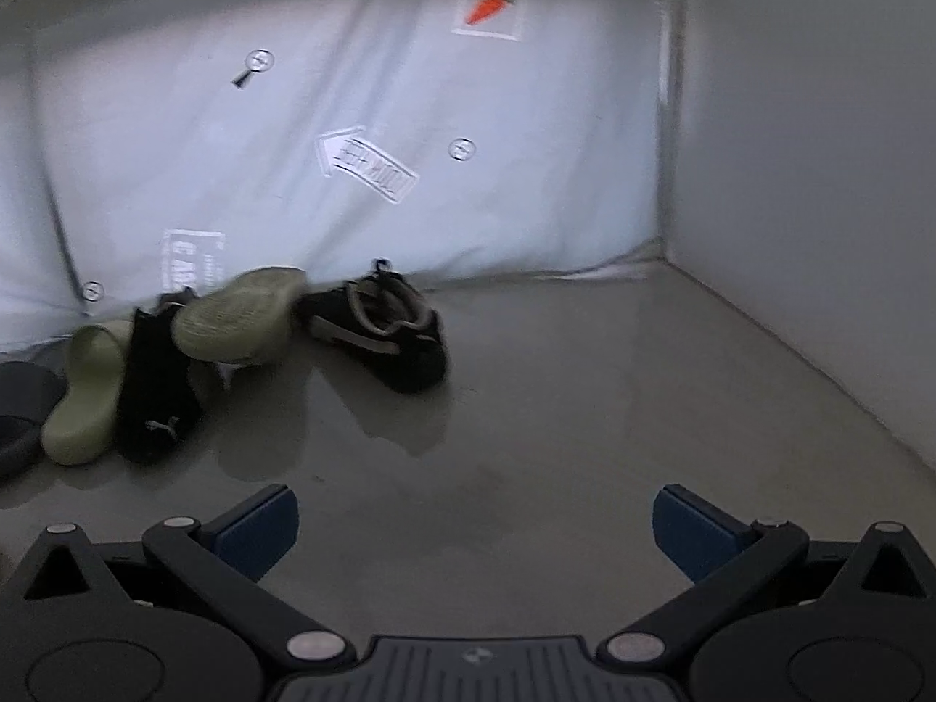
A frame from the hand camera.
Need to know how long the black sneaker at (374, 316) is before moving on. Tell me briefly. Roughly 13.6 centimetres.
Let me know the depth of the black sneaker at (374, 316). Tell me briefly. Depth: 52.8 centimetres.
Test: the black sneaker at (374, 316) width greater than 20 centimetres? True or false? false
